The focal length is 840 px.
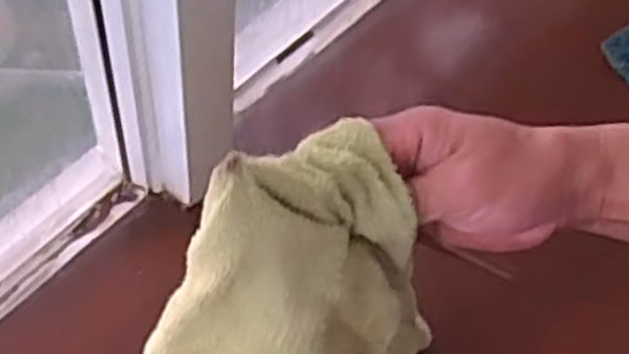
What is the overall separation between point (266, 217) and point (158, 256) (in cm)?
26.5

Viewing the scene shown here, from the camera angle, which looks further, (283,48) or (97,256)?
(283,48)

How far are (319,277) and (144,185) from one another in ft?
0.880

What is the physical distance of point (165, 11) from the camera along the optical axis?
469 millimetres

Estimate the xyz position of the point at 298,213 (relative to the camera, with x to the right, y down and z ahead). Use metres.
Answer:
(-0.007, 0.014, 0.328)

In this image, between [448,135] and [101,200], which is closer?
[448,135]

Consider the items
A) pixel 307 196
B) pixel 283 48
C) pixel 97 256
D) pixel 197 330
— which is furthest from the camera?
pixel 283 48

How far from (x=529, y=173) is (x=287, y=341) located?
0.122 m

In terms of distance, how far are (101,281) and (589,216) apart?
30.3 centimetres

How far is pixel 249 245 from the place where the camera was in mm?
314

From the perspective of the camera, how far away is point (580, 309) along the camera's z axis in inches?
22.86

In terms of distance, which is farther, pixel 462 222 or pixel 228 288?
pixel 462 222

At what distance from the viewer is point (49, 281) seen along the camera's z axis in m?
0.537

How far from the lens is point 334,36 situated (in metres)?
0.690

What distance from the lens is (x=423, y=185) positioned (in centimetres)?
36.8

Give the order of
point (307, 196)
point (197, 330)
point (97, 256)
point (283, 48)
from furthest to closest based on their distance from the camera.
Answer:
point (283, 48), point (97, 256), point (197, 330), point (307, 196)

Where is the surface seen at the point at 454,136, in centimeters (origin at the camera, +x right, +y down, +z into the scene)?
(5.7, -1.6, 36.8)

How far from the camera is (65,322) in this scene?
1.695 ft

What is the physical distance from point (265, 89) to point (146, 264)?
174mm

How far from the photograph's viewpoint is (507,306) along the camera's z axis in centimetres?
59.0

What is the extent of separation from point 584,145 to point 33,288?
35.0cm

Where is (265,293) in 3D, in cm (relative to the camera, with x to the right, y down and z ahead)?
(-2.0, 4.6, 33.4)

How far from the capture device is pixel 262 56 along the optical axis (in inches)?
26.52
